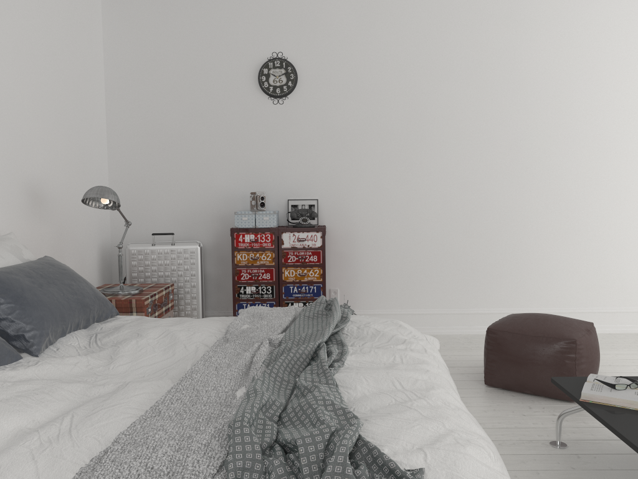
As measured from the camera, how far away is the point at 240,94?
4577 mm

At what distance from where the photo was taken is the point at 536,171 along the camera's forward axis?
15.0 feet

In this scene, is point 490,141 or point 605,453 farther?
point 490,141

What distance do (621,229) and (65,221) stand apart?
4.36 meters

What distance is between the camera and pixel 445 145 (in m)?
4.58

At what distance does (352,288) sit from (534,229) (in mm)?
1591

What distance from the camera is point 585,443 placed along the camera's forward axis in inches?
102

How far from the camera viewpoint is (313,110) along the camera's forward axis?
4576 mm

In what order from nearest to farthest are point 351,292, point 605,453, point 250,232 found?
point 605,453 → point 250,232 → point 351,292

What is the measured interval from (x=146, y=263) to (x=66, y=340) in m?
2.02

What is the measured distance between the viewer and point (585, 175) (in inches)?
180

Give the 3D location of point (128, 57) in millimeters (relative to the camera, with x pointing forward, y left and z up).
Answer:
(4573, 1575, 1508)

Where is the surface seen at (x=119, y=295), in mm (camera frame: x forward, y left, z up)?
(3520, 1268, -355)

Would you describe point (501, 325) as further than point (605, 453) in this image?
Yes

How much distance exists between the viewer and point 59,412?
65.3 inches

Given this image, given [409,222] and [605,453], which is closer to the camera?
[605,453]

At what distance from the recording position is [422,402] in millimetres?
1730

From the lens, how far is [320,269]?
4385 millimetres

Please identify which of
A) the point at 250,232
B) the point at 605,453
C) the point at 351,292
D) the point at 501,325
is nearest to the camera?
the point at 605,453

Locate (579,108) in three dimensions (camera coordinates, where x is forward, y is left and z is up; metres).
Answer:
(4.53, -2.13, 1.08)

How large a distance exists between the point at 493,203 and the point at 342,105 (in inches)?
58.9

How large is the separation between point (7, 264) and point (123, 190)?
213 cm

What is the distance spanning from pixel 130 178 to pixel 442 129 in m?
2.63
